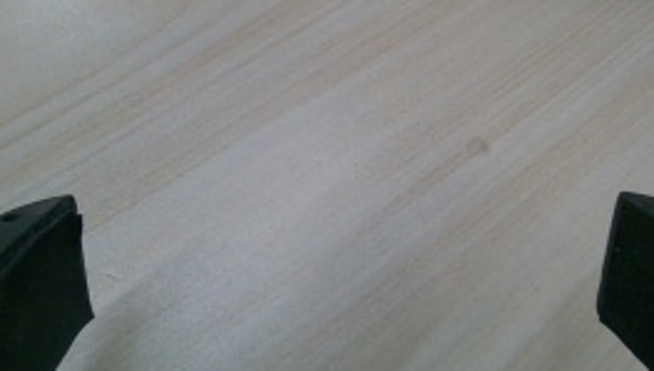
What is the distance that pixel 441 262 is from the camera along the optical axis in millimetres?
133

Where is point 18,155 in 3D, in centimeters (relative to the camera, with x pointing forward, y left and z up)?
(12.3, 7.4, 0.7)

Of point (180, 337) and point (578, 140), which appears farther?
point (578, 140)

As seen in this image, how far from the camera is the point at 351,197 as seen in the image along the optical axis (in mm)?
136

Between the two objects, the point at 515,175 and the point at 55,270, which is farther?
the point at 515,175

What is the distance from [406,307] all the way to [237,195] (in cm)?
4.8

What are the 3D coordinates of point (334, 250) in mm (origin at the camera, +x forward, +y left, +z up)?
(129, -2, -15)

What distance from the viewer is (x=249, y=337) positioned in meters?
0.116

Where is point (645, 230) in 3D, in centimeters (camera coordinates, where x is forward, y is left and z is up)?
(8.7, -4.9, -0.7)

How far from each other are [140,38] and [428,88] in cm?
8.2

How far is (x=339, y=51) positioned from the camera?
0.156 metres

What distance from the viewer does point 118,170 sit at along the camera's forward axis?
0.127 meters

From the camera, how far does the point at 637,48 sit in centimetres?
18.0

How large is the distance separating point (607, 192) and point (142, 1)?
0.140 meters

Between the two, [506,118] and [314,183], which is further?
[506,118]

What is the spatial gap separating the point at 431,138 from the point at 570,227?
4.2cm

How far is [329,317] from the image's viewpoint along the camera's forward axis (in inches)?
4.78

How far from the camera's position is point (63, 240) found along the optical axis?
0.259 feet

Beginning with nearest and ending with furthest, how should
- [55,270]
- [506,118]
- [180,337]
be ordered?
[55,270], [180,337], [506,118]

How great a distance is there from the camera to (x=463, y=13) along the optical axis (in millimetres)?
172

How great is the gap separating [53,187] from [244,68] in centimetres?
5.9

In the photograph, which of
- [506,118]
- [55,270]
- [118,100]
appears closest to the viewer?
[55,270]

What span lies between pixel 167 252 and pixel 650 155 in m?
0.137
